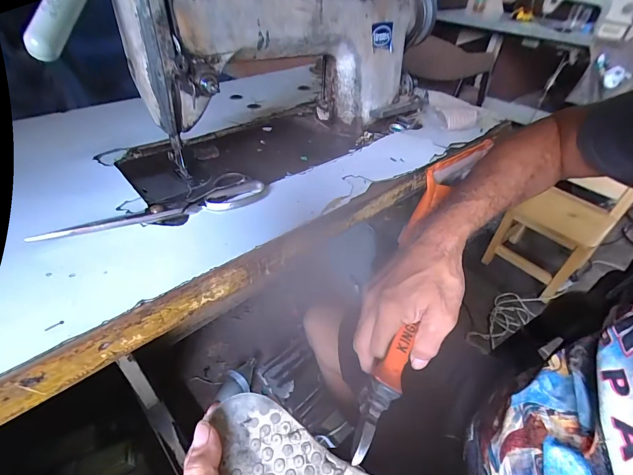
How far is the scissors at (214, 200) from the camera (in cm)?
39.1
